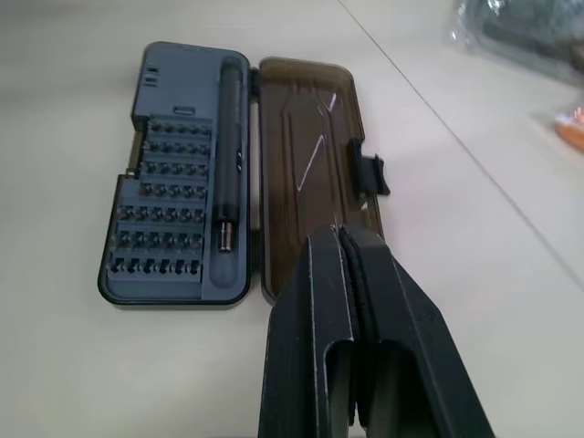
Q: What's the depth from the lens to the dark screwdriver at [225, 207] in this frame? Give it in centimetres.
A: 21.4 cm
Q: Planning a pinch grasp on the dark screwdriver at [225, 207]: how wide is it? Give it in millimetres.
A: 14 mm
